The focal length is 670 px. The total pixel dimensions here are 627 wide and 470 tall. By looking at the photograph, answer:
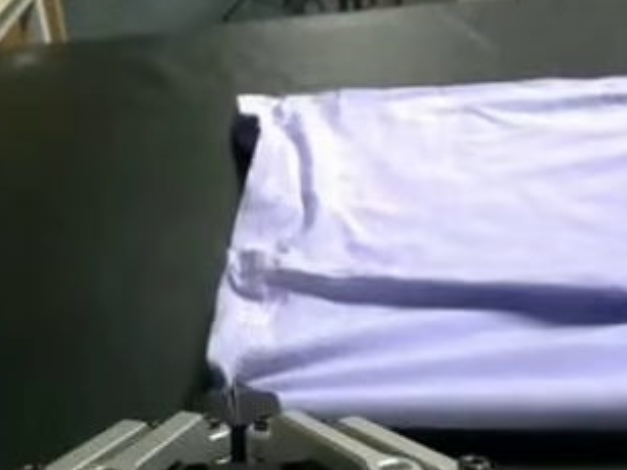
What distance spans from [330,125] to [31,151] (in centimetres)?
20.4

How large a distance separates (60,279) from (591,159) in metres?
0.292

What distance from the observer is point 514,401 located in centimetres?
24.0

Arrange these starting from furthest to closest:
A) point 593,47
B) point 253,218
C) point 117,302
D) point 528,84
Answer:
1. point 593,47
2. point 528,84
3. point 253,218
4. point 117,302

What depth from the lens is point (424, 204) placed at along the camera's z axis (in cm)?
35.5

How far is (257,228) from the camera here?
1.086 feet

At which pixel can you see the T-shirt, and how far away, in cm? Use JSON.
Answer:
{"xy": [530, 212], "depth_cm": 34.9}

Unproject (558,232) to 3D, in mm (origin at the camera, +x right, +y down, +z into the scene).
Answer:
(113, -1, 334)

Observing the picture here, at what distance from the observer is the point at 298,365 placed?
27.2 centimetres

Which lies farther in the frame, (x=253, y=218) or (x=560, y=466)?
(x=253, y=218)

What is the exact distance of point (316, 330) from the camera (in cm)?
27.2

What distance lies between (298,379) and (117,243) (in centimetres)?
13.6

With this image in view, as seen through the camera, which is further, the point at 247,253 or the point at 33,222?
the point at 33,222

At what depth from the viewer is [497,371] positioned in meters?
0.256

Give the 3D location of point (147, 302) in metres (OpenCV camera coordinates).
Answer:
(-0.078, 0.031, 0.306)

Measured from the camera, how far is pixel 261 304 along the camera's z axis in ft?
0.945

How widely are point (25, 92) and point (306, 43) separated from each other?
24.4 cm

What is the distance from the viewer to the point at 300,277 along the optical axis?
0.298 meters
